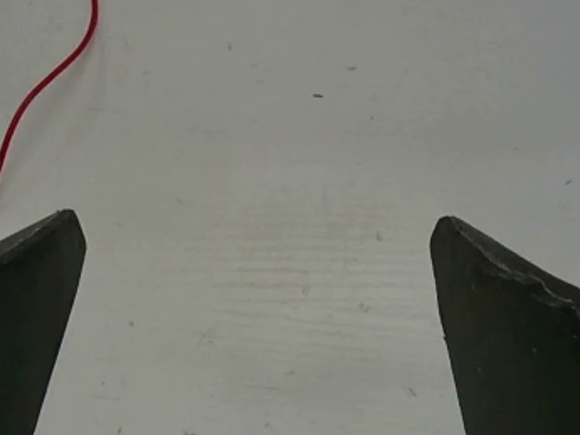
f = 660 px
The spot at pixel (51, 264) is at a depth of 0.133 m.
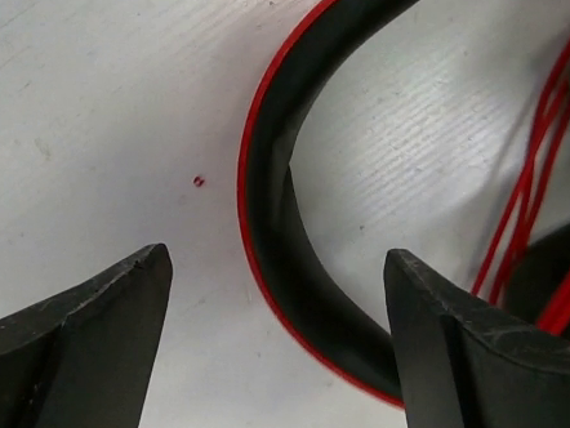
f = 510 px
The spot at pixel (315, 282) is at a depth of 0.181 m.
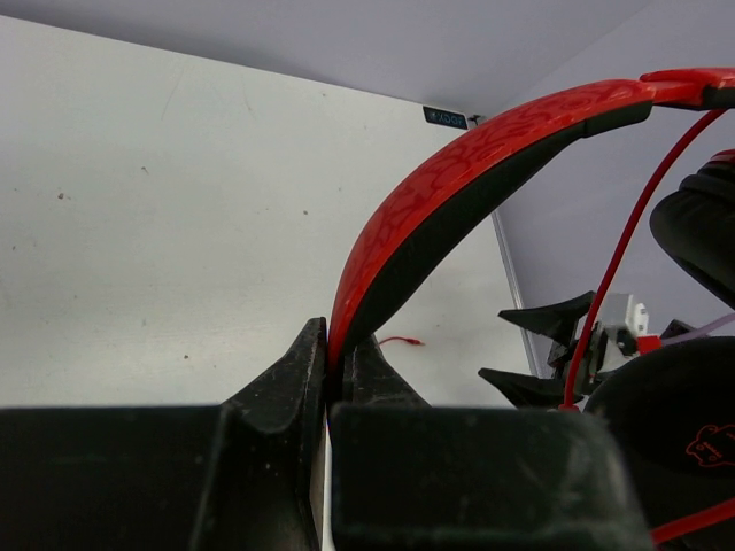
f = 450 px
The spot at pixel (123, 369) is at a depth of 0.460 m.
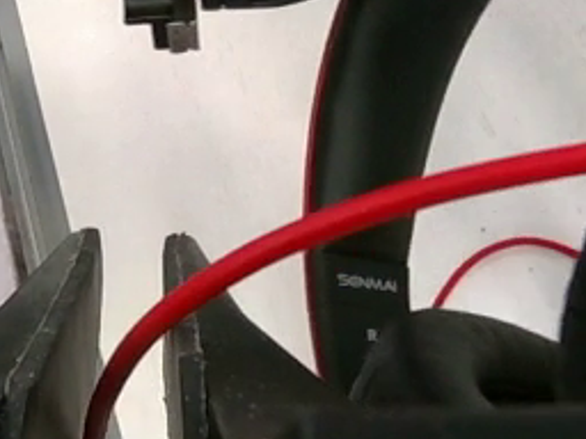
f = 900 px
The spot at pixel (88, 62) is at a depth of 0.499 m.
